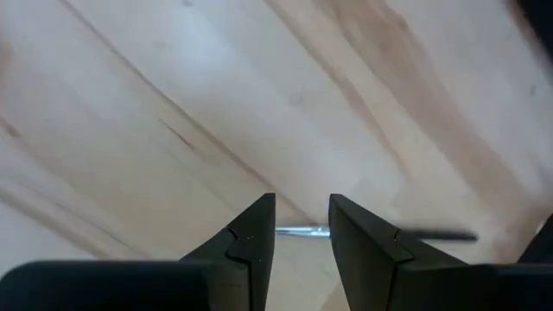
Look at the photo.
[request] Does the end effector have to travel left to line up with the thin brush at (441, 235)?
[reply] no
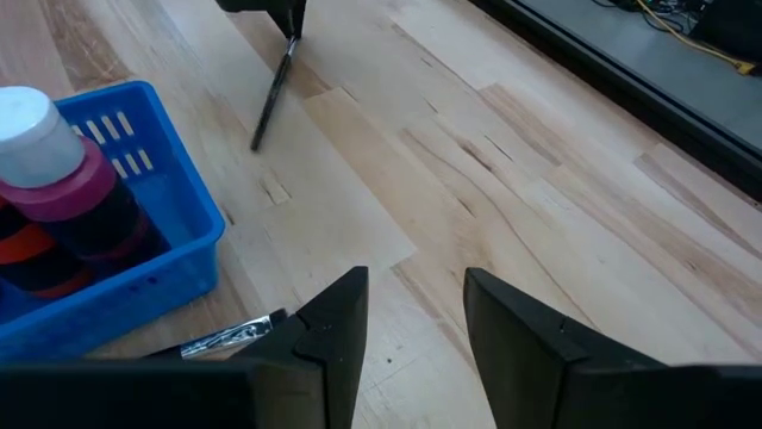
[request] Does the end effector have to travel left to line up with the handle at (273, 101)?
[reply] yes
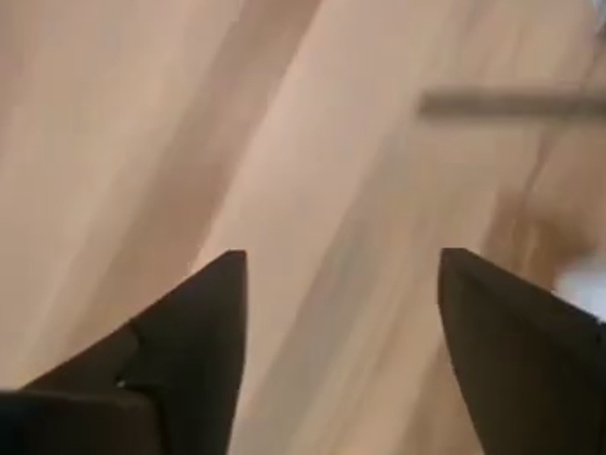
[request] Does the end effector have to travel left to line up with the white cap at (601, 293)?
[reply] no
